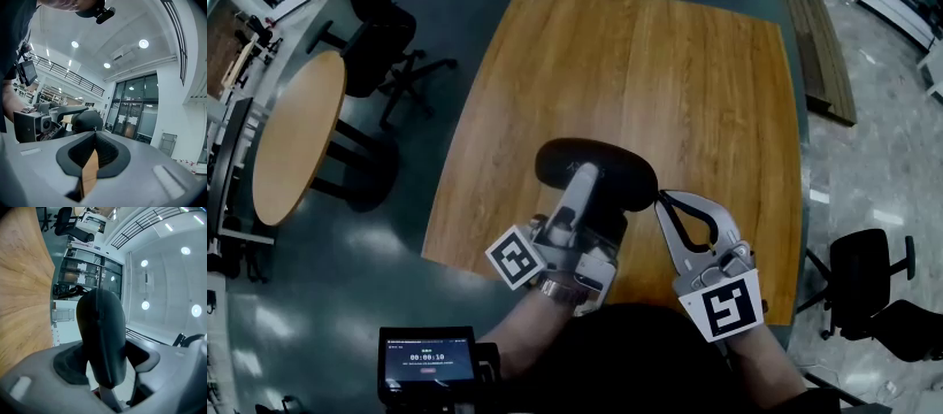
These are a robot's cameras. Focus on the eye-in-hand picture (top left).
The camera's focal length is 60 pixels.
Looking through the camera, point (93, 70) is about 5554mm away.
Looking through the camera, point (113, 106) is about 5030mm away.
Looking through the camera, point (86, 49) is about 3686mm away.
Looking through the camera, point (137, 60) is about 3445mm away.
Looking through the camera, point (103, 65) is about 5003mm away.
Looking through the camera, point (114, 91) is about 5350mm away.
